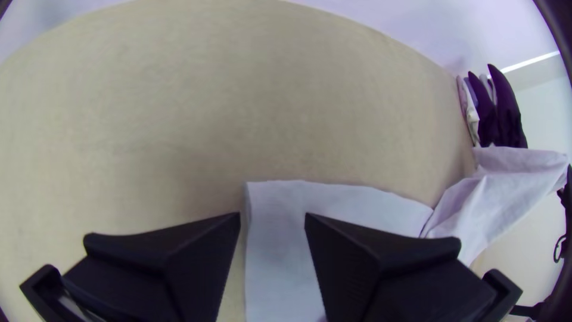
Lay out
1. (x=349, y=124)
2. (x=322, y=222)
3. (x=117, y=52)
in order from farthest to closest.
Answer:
(x=349, y=124), (x=117, y=52), (x=322, y=222)

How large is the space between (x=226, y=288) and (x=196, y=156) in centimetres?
9.0

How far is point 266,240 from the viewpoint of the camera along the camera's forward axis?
0.132m

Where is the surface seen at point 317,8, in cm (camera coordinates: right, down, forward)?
(5.2, -17.8, 18.0)

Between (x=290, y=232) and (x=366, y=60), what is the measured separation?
7.73 inches

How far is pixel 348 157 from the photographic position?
0.540 ft

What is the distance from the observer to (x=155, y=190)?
112 millimetres

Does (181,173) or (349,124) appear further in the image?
(349,124)

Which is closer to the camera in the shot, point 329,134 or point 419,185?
point 329,134

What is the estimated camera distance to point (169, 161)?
0.384 ft

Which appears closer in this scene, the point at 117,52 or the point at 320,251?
the point at 320,251

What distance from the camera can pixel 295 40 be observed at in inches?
6.33

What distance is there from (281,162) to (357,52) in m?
0.157

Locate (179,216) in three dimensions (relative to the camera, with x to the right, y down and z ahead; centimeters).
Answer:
(-5.7, 3.2, 11.5)

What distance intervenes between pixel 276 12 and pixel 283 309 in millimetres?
260

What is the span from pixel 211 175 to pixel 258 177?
31 millimetres

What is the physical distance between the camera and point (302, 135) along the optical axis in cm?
15.1

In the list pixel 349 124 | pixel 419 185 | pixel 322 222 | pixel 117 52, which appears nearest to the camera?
pixel 322 222

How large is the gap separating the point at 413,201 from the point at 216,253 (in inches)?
8.42

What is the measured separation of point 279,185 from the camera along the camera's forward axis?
14.0 cm

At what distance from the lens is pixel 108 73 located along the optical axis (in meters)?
0.104

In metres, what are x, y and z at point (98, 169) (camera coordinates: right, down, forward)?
(-0.112, 0.003, 0.098)

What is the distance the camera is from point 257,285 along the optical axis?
0.412 ft
